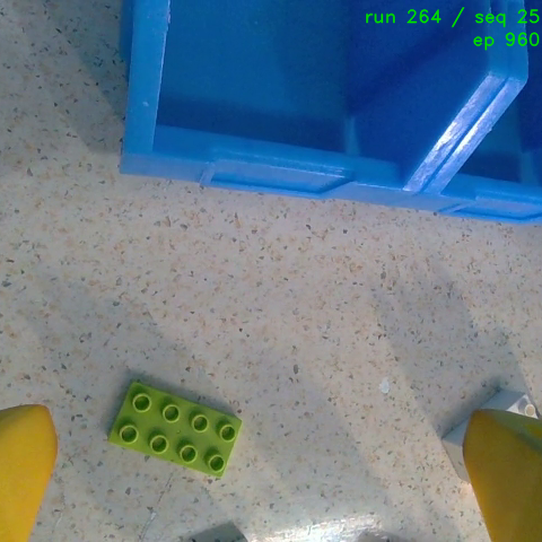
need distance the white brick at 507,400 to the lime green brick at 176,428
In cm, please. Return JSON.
{"result_cm": 22.3}
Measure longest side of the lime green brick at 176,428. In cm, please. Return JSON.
{"result_cm": 6.2}
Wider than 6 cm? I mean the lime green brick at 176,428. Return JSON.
{"result": false}
